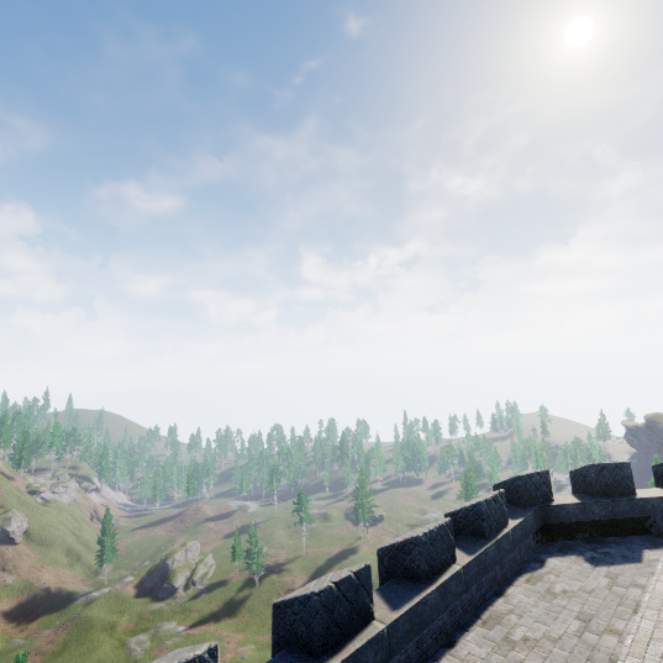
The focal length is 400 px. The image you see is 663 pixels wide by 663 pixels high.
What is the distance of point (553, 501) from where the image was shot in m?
12.6

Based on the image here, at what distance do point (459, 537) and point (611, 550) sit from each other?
4863 mm

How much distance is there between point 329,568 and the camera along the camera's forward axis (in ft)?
250

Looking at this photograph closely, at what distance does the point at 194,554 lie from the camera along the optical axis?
267 ft

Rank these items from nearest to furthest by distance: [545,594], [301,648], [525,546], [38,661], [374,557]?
1. [301,648]
2. [545,594]
3. [525,546]
4. [38,661]
5. [374,557]

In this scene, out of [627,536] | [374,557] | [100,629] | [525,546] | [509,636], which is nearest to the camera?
[509,636]

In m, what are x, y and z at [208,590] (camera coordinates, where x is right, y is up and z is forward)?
(-20.81, -44.33, 71.61)

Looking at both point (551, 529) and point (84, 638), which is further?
point (84, 638)

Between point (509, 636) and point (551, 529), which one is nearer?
point (509, 636)

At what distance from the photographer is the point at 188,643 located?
188ft

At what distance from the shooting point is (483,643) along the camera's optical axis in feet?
25.9

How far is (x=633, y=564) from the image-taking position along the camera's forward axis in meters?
10.3

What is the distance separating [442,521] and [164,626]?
71.7 metres

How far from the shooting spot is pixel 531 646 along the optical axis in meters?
7.73

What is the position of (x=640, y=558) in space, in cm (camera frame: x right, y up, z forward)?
(840, -613, 1064)

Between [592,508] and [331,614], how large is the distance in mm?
9979

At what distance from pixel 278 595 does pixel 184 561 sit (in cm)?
2056

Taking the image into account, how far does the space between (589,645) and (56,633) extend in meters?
79.8

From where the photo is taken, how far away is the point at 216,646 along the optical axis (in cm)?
527

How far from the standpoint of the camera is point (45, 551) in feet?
268

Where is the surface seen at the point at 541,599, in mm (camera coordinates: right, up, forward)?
(4884, -6159, 9239)

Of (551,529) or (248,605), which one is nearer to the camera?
(551,529)

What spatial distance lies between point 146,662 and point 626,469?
64853 mm
